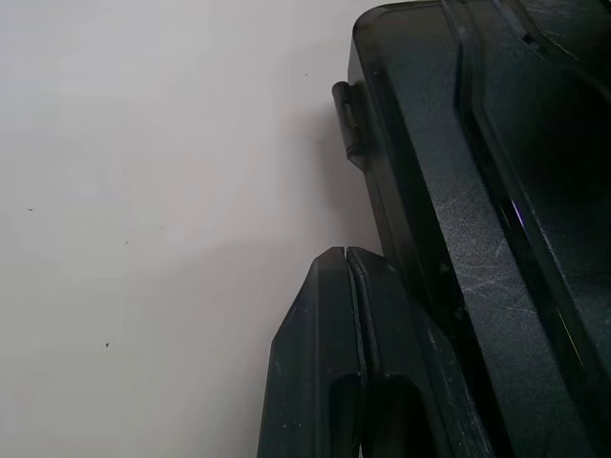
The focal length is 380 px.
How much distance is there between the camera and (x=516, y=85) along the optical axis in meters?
0.095

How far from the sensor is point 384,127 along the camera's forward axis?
0.093 metres

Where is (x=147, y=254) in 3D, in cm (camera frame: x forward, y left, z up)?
(10.9, 4.6, -0.7)

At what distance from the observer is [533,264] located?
0.075 m

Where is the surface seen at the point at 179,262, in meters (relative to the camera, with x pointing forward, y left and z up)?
(0.108, 0.036, -0.009)

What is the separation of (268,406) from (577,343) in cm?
5.7

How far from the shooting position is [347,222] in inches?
4.48

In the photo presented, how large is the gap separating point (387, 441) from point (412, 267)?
0.034m

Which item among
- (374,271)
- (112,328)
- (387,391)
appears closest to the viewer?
(387,391)

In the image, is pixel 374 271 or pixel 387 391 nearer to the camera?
pixel 387 391

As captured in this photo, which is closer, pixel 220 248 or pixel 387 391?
pixel 387 391

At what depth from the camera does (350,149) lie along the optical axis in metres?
0.100

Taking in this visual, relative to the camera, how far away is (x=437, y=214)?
0.261ft

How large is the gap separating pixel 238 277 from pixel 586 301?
81mm

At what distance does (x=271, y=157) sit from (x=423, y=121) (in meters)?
0.051

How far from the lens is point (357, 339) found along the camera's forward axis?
64mm

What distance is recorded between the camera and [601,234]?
7.7cm

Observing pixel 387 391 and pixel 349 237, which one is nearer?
pixel 387 391

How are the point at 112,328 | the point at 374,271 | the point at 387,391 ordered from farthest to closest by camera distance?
1. the point at 112,328
2. the point at 374,271
3. the point at 387,391

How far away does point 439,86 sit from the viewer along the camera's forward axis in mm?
95

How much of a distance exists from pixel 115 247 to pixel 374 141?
0.262ft

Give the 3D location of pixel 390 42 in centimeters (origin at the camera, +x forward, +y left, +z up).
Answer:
(10.1, -2.3, 5.1)
